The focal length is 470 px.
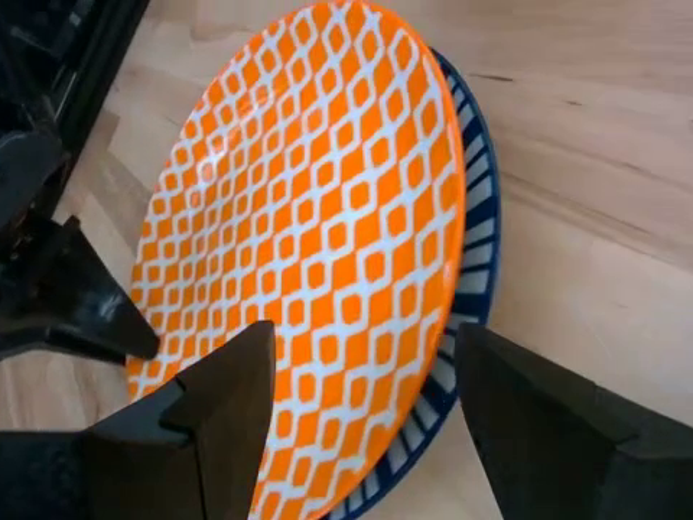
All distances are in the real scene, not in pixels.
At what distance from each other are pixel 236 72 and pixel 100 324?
15.4cm

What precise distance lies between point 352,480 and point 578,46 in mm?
156

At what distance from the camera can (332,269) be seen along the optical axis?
0.193m

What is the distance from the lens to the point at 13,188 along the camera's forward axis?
16.7 centimetres

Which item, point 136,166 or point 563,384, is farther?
point 136,166

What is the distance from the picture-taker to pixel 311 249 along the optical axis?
8.14 inches

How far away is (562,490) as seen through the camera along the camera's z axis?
0.218 feet

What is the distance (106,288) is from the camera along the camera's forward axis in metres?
0.230

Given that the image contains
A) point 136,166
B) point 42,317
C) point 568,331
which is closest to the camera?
point 568,331

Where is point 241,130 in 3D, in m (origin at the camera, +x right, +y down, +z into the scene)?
(-0.060, -0.074, 0.263)

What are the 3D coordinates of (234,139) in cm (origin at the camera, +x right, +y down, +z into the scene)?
(-6.5, -7.0, 26.8)

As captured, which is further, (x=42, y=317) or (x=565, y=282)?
(x=42, y=317)

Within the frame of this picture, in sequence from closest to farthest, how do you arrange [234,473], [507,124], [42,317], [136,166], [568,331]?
[234,473] < [568,331] < [507,124] < [42,317] < [136,166]

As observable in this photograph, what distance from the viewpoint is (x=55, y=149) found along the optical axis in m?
0.181

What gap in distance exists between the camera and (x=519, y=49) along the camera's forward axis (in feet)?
0.577

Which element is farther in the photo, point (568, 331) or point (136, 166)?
point (136, 166)

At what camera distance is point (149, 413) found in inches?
2.48

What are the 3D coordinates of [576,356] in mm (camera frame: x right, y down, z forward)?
(64, 27, 136)

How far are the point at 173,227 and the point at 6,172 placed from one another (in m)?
0.116

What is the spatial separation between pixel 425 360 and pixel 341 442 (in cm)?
4.4

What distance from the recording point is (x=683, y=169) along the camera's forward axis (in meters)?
0.133

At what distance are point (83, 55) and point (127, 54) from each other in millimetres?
57
